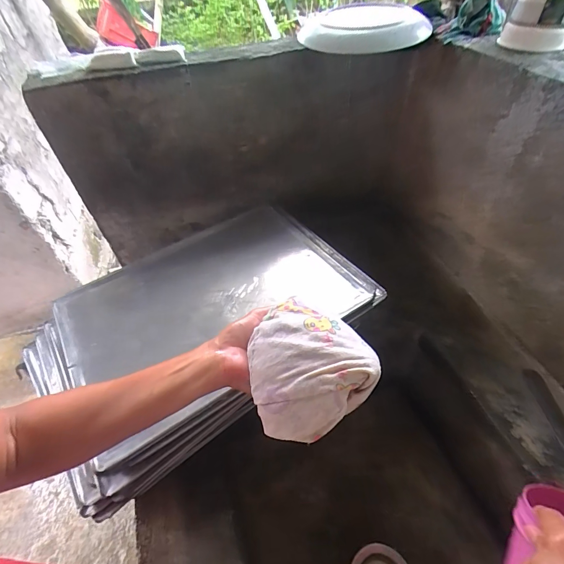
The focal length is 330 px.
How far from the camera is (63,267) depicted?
61.33 inches

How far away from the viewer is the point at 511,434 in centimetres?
51.4

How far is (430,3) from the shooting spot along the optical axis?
64.1 centimetres

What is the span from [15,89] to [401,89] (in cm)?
177.7

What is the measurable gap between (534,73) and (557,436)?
53.5cm

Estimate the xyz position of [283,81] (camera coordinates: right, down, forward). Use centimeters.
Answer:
(0.3, -37.4, 61.8)

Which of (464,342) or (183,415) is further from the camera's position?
(464,342)

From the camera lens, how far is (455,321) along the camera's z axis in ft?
2.124

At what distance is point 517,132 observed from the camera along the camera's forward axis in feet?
1.641

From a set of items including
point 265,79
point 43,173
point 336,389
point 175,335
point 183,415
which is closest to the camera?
point 336,389

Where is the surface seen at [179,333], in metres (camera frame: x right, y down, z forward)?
(-0.164, 0.082, 0.528)

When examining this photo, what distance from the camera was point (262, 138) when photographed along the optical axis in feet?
2.268

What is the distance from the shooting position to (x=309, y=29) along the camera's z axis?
632mm

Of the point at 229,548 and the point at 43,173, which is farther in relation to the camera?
the point at 43,173

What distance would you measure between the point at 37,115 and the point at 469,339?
2.792ft

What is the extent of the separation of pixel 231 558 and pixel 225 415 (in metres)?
0.181

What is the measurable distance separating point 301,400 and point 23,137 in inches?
73.44

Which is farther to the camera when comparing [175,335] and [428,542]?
[428,542]

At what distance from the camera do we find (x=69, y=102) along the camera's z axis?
55.2 centimetres

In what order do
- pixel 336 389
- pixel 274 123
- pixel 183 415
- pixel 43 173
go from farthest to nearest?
pixel 43 173
pixel 274 123
pixel 183 415
pixel 336 389

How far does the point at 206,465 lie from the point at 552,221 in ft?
2.522

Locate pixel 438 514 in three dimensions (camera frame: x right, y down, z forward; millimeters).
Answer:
(298, 444, 633)

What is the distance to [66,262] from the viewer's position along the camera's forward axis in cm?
155.9
